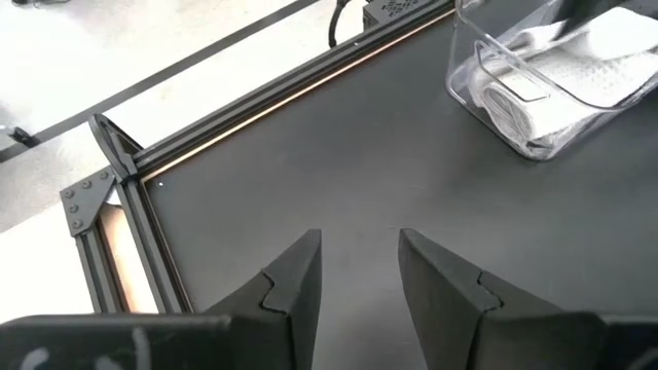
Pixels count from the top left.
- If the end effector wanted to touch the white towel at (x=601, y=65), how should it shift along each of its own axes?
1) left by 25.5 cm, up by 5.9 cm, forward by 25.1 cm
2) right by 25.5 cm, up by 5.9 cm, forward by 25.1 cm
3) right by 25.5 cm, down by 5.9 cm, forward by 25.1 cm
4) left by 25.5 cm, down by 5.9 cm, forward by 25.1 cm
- 2)
